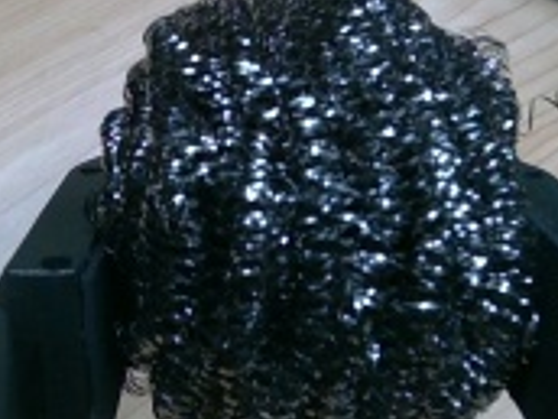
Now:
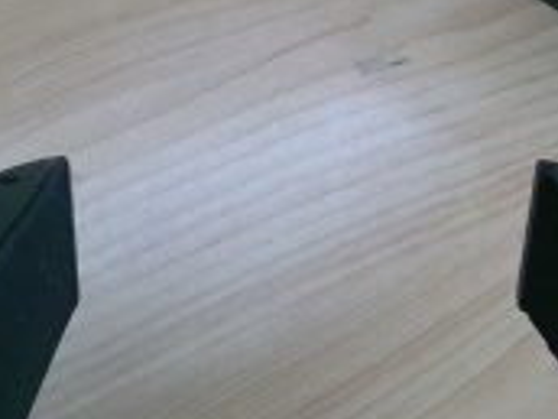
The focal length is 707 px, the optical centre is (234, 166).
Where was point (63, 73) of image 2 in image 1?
out of view
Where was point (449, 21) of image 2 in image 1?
hidden
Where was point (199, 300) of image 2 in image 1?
hidden
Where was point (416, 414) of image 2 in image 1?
out of view
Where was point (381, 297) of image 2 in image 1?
hidden
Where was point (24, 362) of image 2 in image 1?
on the gripper
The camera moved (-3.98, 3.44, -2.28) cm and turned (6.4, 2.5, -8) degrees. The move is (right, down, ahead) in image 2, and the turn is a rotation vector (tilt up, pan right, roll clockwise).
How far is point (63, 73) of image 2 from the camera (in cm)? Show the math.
Match in image 1: out of view, so can't triangulate
Depth by eye ≈ 21.4 cm
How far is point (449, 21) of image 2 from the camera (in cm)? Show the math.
Match in image 1: hidden, so can't triangulate
Depth by eye ≈ 26.2 cm
